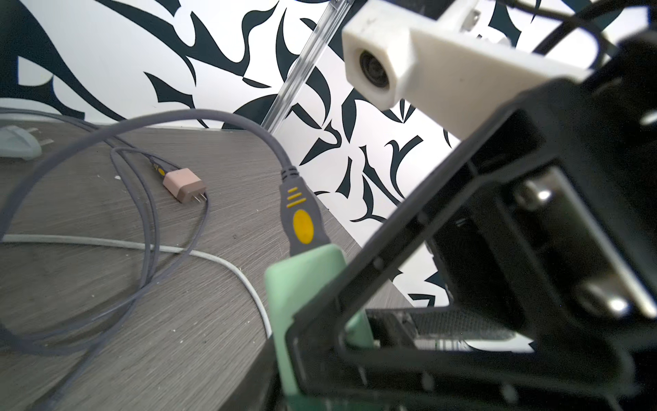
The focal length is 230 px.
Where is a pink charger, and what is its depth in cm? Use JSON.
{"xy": [184, 185], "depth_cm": 36.0}
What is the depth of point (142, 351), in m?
0.23
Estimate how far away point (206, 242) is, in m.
0.35
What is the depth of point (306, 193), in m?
0.10
